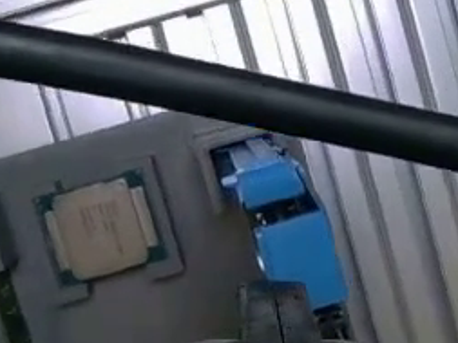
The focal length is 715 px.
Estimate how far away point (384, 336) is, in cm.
35.6
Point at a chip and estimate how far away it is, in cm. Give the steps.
Position in the image: (102, 224)
Edges: (52, 245), (149, 214)
Span in the image = √((149 - 52)² + (245 - 214)²) = 102 px
True span ≈ 4.8 cm
Depth = focal length × true span / span in the image = 715 × 4.8 / 102 = 33.6 cm
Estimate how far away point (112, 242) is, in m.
0.33
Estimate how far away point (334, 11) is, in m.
0.35
